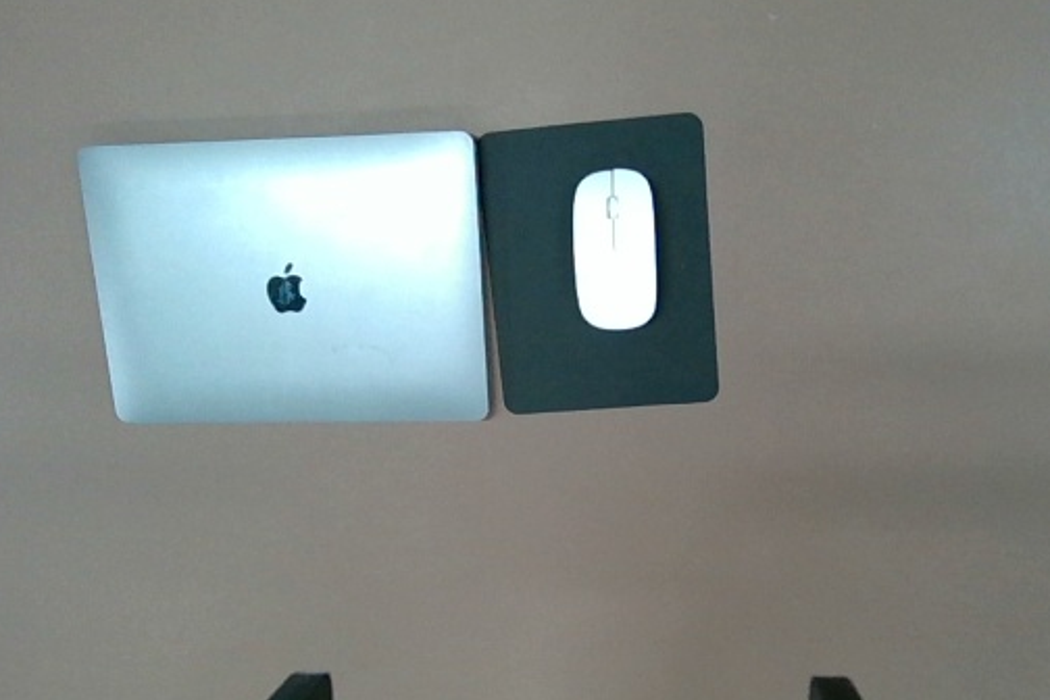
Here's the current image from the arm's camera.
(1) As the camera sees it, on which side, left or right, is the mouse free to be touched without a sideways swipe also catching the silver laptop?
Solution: Right.
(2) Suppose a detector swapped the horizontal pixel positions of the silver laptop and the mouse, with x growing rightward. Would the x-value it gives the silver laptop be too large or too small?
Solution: Too large.
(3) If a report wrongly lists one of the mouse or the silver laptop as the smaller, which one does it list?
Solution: The silver laptop.
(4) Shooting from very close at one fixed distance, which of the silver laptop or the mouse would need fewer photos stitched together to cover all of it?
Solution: The mouse.
